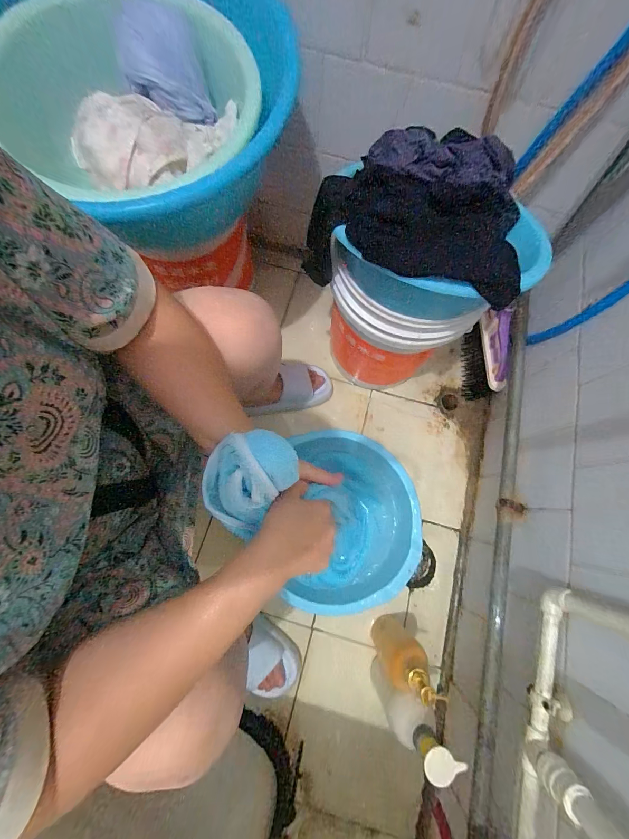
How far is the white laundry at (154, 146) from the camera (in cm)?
44.1
